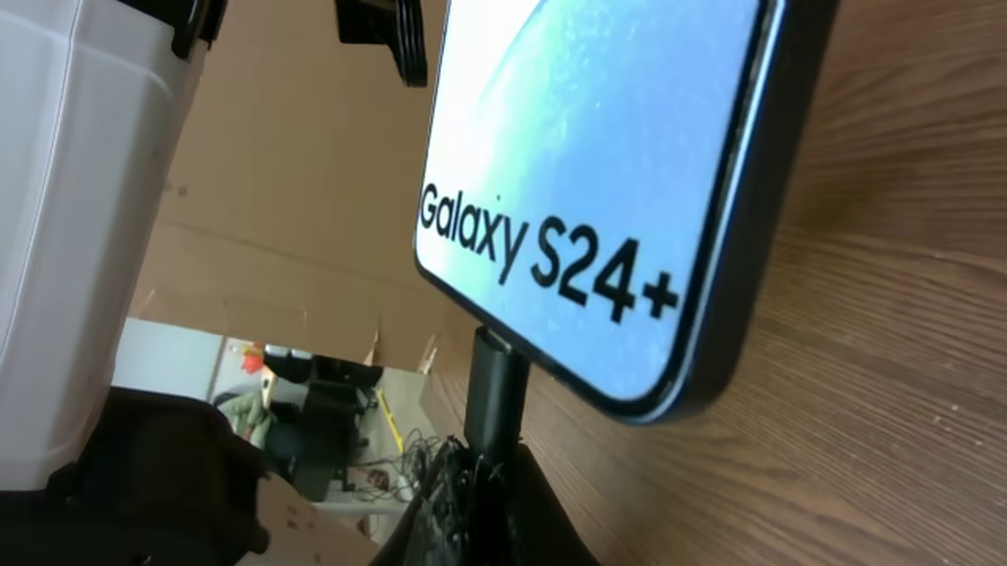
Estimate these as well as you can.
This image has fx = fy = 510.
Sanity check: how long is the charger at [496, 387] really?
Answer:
approx. 0.8 in
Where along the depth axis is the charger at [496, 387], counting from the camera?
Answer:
approx. 3.2 in
